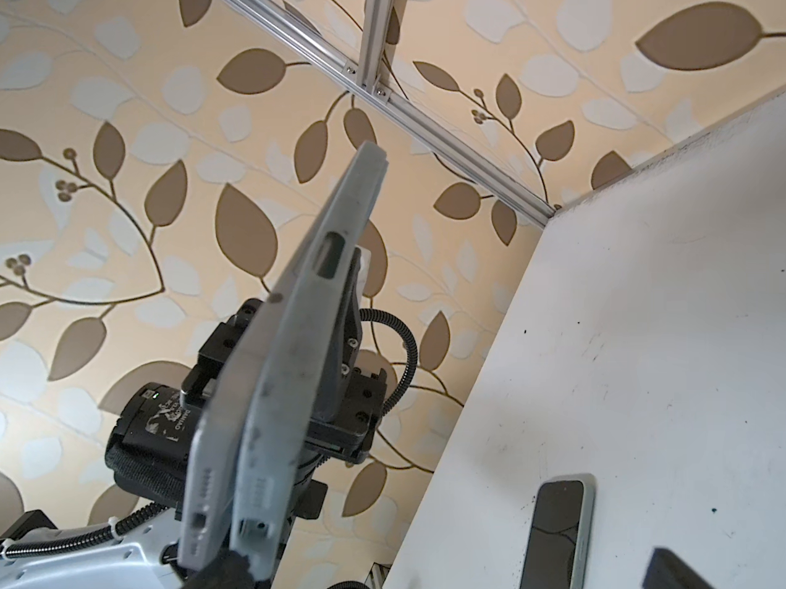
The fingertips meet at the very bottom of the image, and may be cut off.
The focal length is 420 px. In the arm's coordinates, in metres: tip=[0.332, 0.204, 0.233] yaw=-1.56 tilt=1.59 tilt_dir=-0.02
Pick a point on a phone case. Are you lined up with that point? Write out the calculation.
Phone case: at (575, 476)
Where the gripper would land if lowered vertically: (440, 574)
Offset right in the picture ≈ -0.095 m, ignoring height (the point only appears right of the landing spot because of the viewpoint)
Offset up in the picture ≈ 0.254 m
Picture right, in the arm's axes = (cos(yaw), sin(yaw)) = (cos(-1.56), sin(-1.56)) = (0.011, -1.000)
Picture up, in the arm's axes = (-sin(yaw), cos(yaw)) = (1.000, 0.011)
Move = offset right · picture right + offset up · picture up = -0.095 · (0.011, -1.000) + 0.254 · (1.000, 0.011) = (0.253, 0.098) m
Goal = tip + move = (0.332, 0.204) + (0.253, 0.098) = (0.585, 0.302) m
Distance to move = √(0.253² + 0.098²) = 0.271 m
Lined up (within 0.02 m)? 0.271 ≥ 0.02, so no
